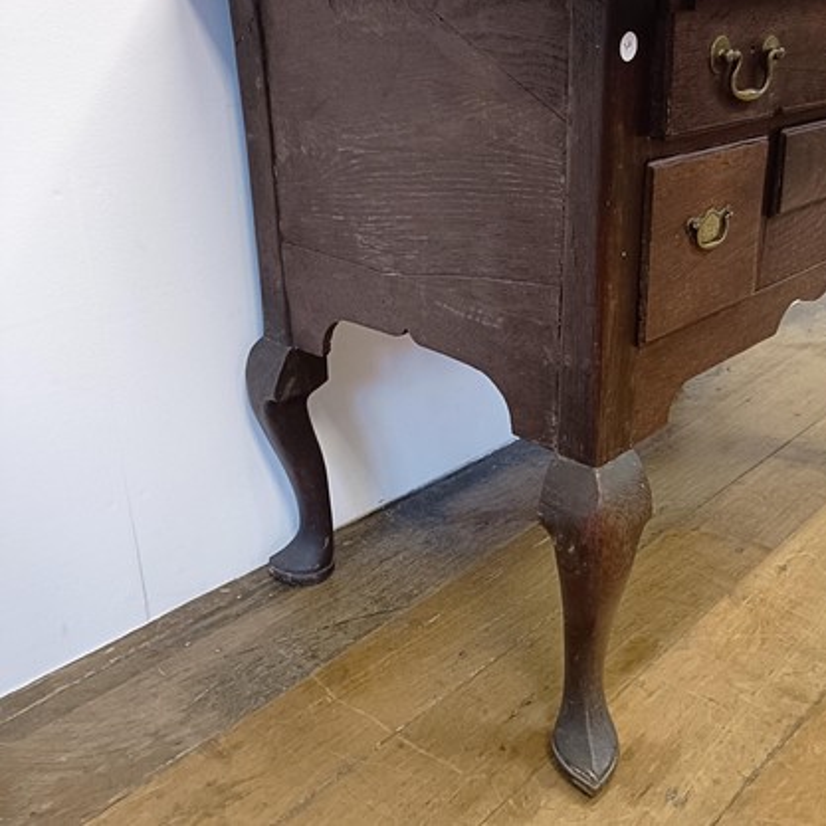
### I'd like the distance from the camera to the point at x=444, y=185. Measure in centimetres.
Its depth is about 159cm.

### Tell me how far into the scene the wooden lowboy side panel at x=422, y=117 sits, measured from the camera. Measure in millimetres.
1586mm or so.

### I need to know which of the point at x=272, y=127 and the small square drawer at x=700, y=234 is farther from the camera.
The point at x=272, y=127, I'd say.

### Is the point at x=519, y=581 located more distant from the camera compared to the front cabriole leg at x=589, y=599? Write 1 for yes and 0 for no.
1

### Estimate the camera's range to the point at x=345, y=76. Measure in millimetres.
The camera is 1662mm from the point at x=345, y=76.

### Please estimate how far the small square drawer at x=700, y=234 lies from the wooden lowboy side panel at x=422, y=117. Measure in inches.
Roughly 12in.

